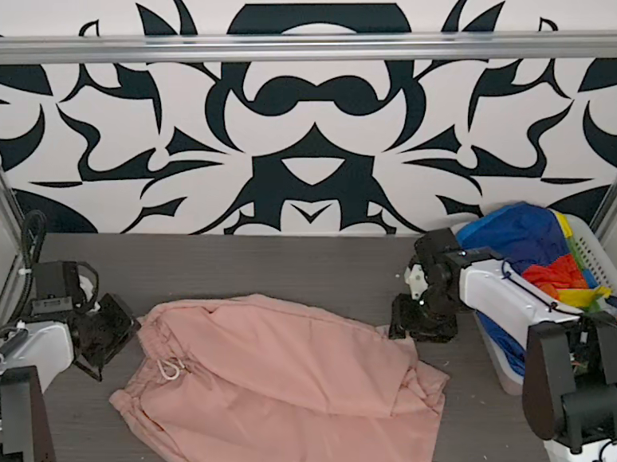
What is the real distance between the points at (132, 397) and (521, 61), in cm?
84.6
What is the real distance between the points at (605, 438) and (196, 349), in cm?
59.7
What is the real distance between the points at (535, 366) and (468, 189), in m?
0.65
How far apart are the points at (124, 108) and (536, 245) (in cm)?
78.1
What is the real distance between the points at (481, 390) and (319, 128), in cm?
54.2
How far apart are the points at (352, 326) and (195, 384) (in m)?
0.29
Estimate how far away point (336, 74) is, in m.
1.02
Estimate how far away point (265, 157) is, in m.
1.14
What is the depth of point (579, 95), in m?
1.05
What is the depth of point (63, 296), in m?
0.80
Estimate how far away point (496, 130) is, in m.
1.11
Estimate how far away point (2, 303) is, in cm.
120.6
